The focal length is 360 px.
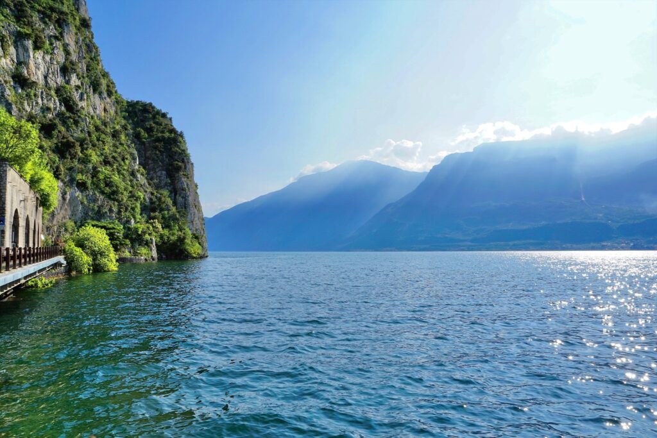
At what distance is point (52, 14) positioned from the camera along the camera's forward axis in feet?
238

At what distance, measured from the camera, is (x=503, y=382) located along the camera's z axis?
12445 mm

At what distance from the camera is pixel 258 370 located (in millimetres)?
13258

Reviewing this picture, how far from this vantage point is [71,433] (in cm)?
830

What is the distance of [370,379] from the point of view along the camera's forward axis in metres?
12.6

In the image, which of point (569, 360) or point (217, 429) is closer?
point (217, 429)

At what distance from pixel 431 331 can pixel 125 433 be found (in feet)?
51.3

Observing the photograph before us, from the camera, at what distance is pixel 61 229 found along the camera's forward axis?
60812 millimetres

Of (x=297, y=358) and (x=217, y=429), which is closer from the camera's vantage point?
(x=217, y=429)

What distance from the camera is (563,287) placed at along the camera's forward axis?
42.7 metres

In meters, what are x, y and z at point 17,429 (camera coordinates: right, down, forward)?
(-7.35, 4.98, 8.41)

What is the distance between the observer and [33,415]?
30.0ft

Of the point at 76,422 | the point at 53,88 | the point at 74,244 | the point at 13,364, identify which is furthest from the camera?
the point at 53,88

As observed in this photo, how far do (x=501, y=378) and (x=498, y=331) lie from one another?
7.78m

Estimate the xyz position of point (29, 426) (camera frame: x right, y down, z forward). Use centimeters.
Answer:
(-719, 499, 857)

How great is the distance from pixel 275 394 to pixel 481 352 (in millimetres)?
9763

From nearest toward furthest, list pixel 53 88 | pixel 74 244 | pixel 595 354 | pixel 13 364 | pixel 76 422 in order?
pixel 76 422
pixel 13 364
pixel 595 354
pixel 74 244
pixel 53 88

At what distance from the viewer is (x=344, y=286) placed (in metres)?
42.4

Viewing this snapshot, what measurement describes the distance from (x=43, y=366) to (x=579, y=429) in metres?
17.2

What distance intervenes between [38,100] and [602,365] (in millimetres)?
82766

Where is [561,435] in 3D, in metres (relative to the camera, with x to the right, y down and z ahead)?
(5.84, 5.43, 8.94)

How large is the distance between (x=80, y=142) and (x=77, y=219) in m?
17.0

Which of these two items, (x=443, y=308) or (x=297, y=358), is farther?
(x=443, y=308)
